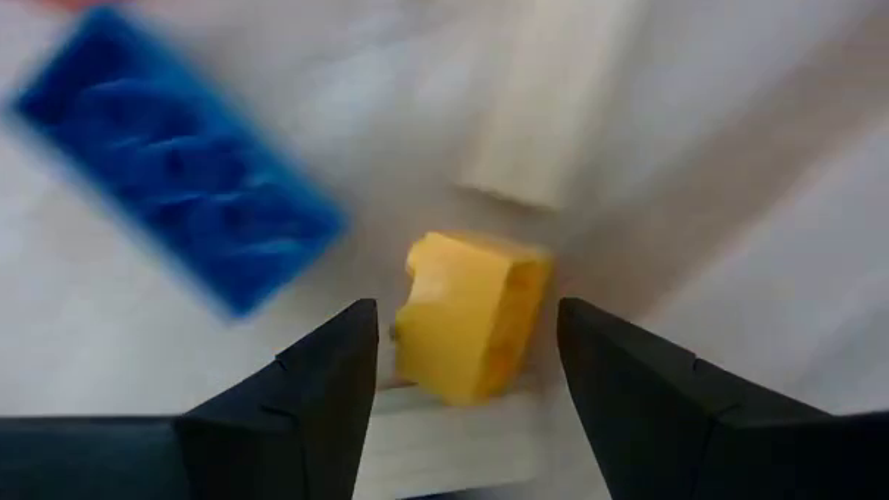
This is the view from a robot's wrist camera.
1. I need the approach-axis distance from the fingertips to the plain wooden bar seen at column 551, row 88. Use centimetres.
Close to 1.7 centimetres.
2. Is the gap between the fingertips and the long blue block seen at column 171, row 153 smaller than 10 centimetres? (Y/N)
Y
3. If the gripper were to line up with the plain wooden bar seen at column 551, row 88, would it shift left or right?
Hmm, right.
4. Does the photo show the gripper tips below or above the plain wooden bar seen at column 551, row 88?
The gripper tips appear below the plain wooden bar seen at column 551, row 88 in the photo.
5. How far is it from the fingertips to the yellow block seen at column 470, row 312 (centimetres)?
It measures 1.4 centimetres.
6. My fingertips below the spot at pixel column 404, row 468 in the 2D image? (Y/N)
N.
